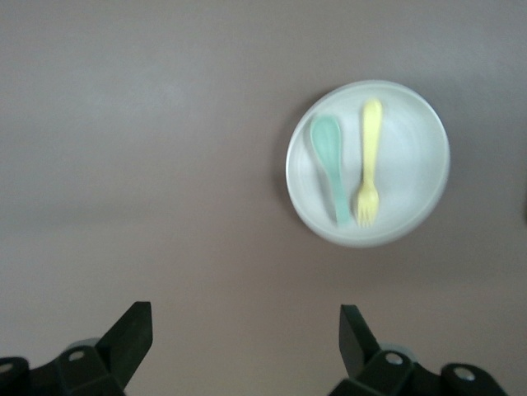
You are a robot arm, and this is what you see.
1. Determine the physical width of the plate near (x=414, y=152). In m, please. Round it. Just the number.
0.21
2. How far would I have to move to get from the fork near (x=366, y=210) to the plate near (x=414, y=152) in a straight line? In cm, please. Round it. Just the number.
10
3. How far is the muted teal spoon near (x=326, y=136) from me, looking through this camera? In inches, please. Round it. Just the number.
15
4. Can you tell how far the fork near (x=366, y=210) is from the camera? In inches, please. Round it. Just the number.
17
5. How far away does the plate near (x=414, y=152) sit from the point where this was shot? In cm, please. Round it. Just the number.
41
